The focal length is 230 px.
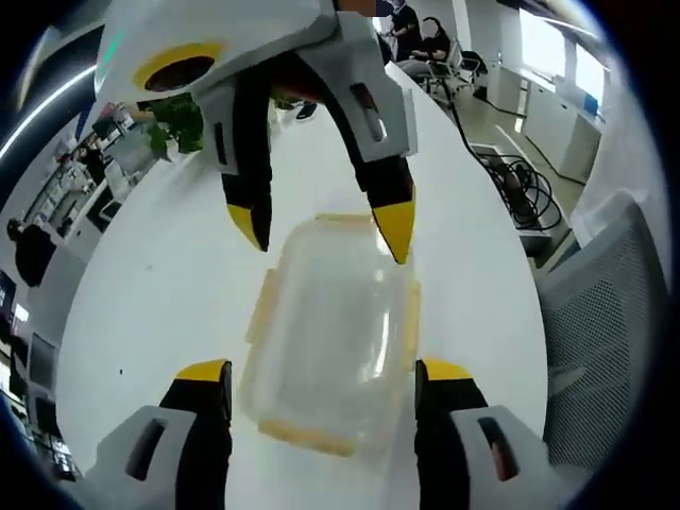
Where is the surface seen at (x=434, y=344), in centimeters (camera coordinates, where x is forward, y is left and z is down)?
(18.6, -9.3, 8.2)

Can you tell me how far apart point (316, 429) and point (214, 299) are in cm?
20.2

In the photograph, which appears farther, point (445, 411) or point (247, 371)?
point (247, 371)

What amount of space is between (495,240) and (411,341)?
0.552 feet

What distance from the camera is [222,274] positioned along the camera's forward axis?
11.09 inches

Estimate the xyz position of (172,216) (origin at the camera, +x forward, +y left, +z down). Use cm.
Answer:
(41.1, 36.9, -9.4)

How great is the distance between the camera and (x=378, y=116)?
7.3 centimetres

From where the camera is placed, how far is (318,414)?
6.64 inches

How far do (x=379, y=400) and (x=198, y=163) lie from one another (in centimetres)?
72.2

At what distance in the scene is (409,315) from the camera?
208 mm

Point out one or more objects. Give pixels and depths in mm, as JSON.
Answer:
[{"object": "container", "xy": [335, 329], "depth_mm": 214}]

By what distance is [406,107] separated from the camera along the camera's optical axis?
68 mm

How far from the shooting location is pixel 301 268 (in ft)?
0.86

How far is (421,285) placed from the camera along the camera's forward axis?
0.22 metres

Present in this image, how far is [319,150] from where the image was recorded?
41.2 cm

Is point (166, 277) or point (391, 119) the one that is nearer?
point (391, 119)

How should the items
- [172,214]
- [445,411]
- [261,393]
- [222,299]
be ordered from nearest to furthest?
[445,411]
[261,393]
[222,299]
[172,214]

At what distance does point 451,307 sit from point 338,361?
12.3 cm
